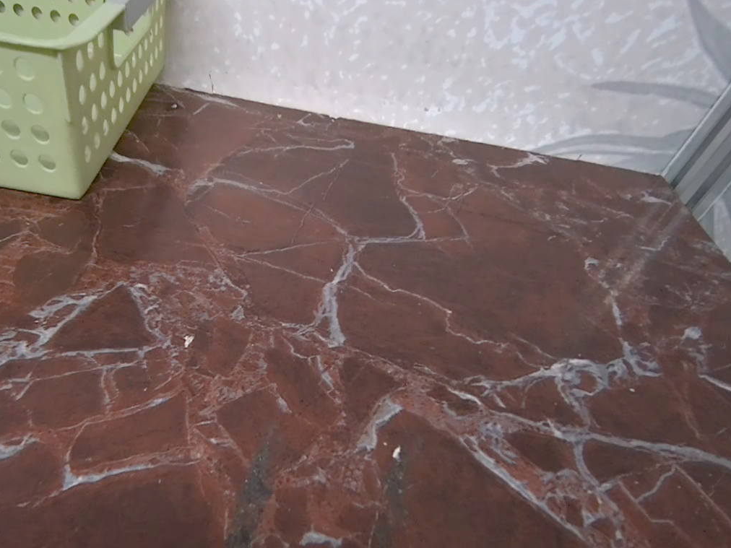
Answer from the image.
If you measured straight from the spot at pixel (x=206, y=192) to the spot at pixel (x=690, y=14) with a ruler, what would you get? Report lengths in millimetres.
Best guess: 378mm.
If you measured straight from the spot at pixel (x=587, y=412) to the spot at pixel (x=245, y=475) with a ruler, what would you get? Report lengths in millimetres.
Best guess: 167mm.
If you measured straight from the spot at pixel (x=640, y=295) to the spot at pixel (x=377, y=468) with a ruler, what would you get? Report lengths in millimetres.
Best guess: 218mm.
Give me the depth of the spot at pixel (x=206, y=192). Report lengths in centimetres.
29.4cm or so.
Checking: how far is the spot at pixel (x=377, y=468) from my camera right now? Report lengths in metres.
Roughly 0.198m from the viewpoint.
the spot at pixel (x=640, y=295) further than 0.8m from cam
No
